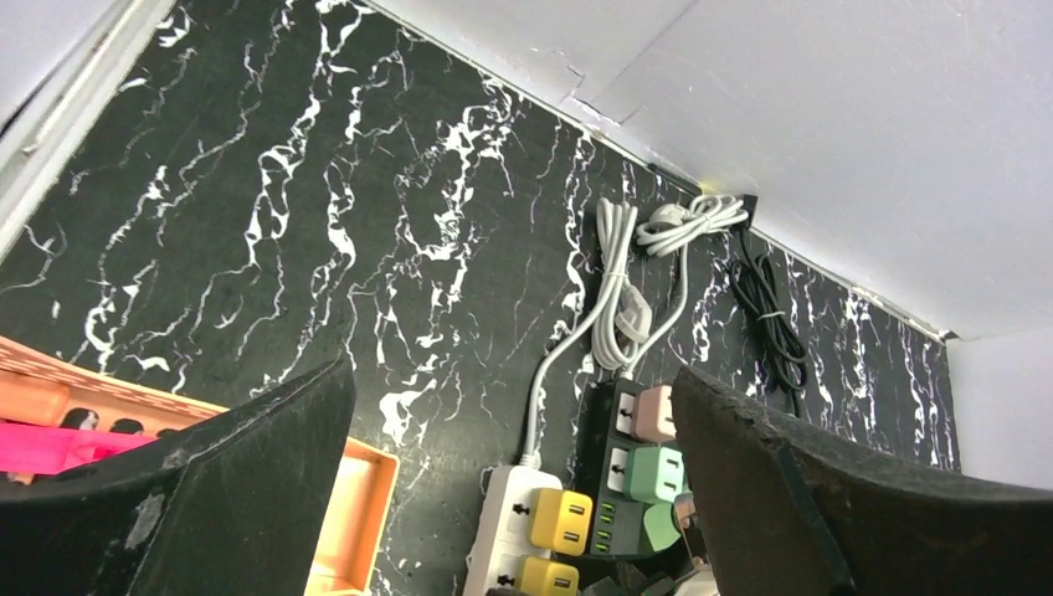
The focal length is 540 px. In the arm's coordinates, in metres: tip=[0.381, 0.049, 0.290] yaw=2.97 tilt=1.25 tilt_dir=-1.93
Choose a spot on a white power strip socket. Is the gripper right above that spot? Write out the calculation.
White power strip socket: at (502, 545)
Where the gripper would land: (317, 437)
Error right in the image ≈ 0.130 m
Error up in the image ≈ -0.073 m
Image right, in the arm's axes = (cos(yaw), sin(yaw)) = (cos(2.97), sin(2.97)) = (-0.985, 0.171)
Image up, in the arm's axes = (-sin(yaw), cos(yaw)) = (-0.171, -0.985)
Move = error right × image right + error up × image up = 0.130 × (-0.985, 0.171) + (-0.073) × (-0.171, -0.985) = (-0.116, 0.094) m
Goal = tip + move = (0.381, 0.049) + (-0.116, 0.094) = (0.265, 0.143) m
Distance to move = √((-0.116)² + 0.094²) = 0.149 m
Lined up (within 0.02 m)? 0.149 ≥ 0.02, so no
